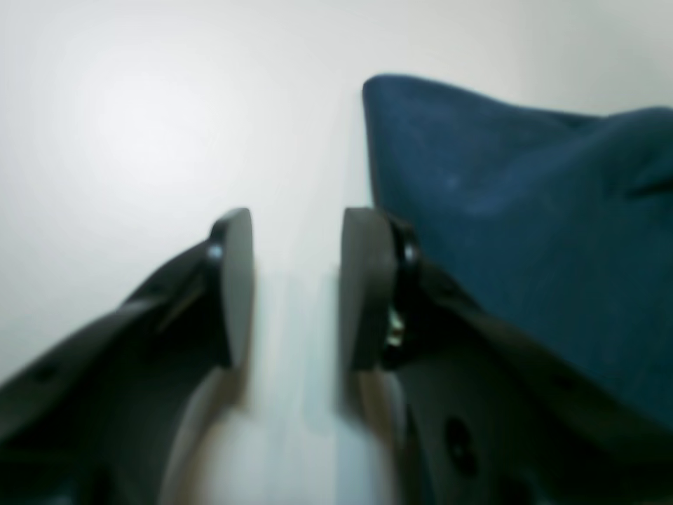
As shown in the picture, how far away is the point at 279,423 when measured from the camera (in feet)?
0.396

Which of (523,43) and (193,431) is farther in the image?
(523,43)

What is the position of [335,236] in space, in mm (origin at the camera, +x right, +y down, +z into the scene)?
(-1, -6, 140)

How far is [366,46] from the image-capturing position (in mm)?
160

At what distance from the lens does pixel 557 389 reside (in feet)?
0.188

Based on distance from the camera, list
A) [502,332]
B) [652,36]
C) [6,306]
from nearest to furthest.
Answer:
[502,332]
[6,306]
[652,36]

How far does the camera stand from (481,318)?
0.237ft

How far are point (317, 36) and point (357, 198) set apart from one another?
2.72 inches

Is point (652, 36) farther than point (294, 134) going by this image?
Yes

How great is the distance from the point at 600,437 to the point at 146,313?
0.234 feet

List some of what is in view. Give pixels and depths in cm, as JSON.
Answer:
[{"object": "T-shirt", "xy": [547, 231], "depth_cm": 14.9}]

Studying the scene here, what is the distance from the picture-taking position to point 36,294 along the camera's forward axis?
109 mm

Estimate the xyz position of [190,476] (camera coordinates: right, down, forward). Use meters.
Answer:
(-0.044, 0.068, 0.111)

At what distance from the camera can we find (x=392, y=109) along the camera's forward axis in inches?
5.88

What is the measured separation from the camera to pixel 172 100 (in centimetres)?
13.3

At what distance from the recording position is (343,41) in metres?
0.158

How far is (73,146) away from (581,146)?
0.622ft
